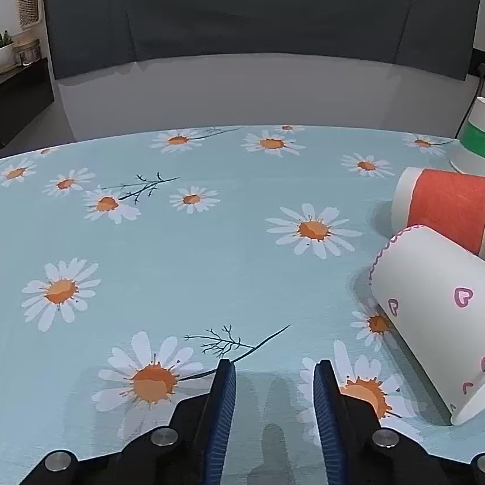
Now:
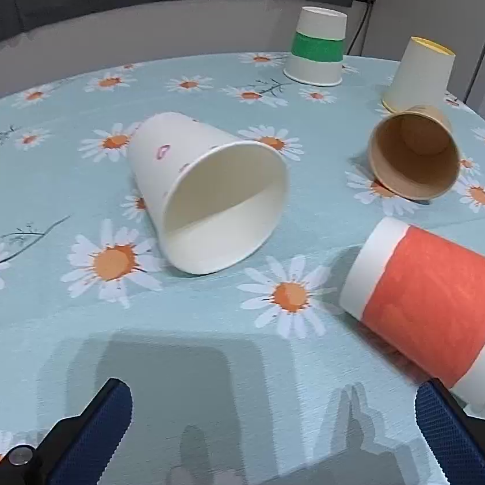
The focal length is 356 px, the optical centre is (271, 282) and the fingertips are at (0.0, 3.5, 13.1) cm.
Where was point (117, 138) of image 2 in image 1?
[314, 225]
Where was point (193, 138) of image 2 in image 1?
out of view
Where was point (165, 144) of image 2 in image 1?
[462, 286]
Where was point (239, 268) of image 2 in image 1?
out of view
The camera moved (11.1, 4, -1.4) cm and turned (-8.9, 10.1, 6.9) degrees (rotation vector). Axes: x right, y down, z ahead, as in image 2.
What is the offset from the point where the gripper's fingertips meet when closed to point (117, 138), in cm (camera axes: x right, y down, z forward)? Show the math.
In image 1: (314, 225)
Lens distortion: too large to triangulate
Depth ≈ 26.8 cm
Right of the camera ≈ -13.3 cm
Down from the camera ≈ -12.5 cm
From the fingertips = (right, down, depth) − fingertips = (-13.3, -12.5, 26.8) − (0.0, 3.5, 13.1) = (-13.3, -16.0, 13.7) cm
Would closing now pinch that exact spot? no
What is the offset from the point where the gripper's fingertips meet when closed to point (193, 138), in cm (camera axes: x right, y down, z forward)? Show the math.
In image 1: out of view, so can't triangulate
Depth ≈ 16.0 cm
Right of the camera ≈ -3.8 cm
Down from the camera ≈ -7.0 cm
From the fingertips = (right, down, depth) − fingertips = (-3.8, -7.0, 16.0) − (0.0, 3.5, 13.1) = (-3.8, -10.5, 2.9) cm
Would closing now pinch that exact spot? no
